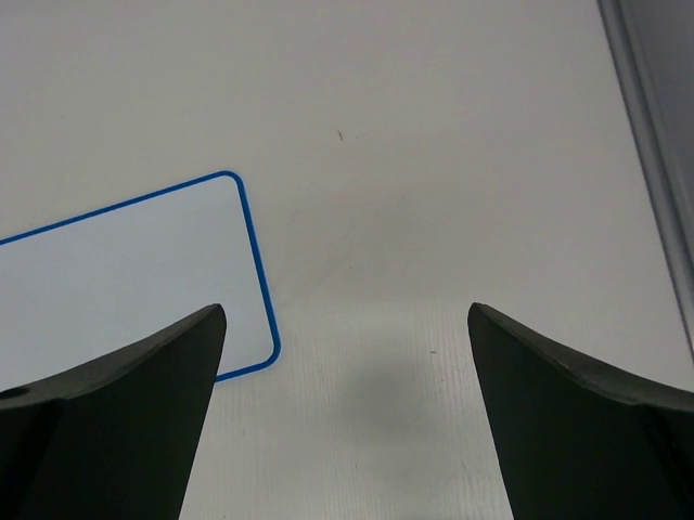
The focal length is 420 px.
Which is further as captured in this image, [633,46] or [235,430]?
[633,46]

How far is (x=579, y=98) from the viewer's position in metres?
0.44

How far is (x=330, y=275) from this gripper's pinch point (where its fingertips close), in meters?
0.27

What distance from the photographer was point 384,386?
0.39m

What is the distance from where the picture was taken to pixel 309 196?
1.446 feet

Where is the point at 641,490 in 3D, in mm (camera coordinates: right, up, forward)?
(46, -35, 65)

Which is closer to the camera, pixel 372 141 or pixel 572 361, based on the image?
pixel 572 361

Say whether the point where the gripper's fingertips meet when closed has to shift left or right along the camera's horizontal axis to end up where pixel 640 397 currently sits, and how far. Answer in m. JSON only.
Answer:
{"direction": "right", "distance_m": 0.051}

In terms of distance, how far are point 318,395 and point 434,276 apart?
6.16 inches

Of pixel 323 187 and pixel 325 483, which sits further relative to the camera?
pixel 323 187

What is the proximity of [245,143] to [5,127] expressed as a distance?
0.30 meters

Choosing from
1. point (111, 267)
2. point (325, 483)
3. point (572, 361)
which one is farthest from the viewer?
point (111, 267)

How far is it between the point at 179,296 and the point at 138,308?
0.146 feet

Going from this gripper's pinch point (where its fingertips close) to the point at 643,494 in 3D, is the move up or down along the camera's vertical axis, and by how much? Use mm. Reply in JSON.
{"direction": "down", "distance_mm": 18}

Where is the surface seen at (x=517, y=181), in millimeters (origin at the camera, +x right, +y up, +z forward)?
(170, 85, 423)

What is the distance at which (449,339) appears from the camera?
1.283 ft

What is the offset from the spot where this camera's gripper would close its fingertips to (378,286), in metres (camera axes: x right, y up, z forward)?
(0.031, -0.002, 0.260)

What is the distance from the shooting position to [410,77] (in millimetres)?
465

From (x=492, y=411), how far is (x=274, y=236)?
0.34 metres

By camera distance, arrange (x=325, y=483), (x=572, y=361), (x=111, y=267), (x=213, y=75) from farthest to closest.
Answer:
(x=213, y=75), (x=111, y=267), (x=325, y=483), (x=572, y=361)

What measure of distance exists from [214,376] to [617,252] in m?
0.40

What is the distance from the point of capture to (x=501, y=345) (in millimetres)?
119

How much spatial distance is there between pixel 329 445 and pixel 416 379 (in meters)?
0.10

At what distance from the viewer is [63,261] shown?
0.45m

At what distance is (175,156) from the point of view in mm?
470

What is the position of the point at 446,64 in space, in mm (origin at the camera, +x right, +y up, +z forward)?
(108, 223, 465)

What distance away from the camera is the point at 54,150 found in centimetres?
48.9
